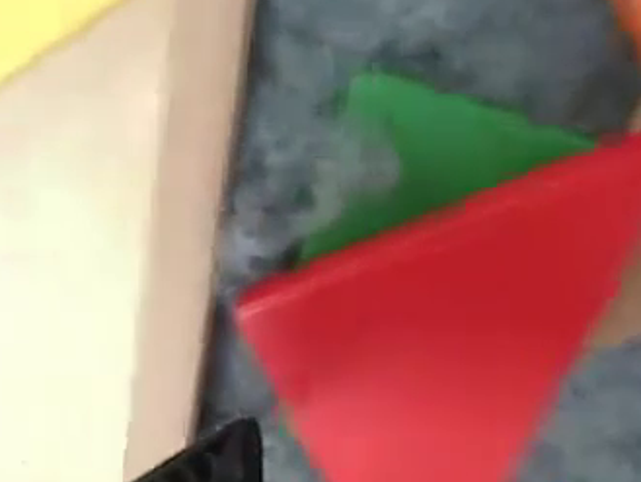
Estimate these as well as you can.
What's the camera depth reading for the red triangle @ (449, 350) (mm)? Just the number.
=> 131
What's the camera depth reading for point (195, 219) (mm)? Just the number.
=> 129
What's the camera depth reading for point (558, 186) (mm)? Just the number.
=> 123
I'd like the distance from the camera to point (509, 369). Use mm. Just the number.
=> 132
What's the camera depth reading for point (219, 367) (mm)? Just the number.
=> 146
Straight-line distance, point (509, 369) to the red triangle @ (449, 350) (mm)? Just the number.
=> 10
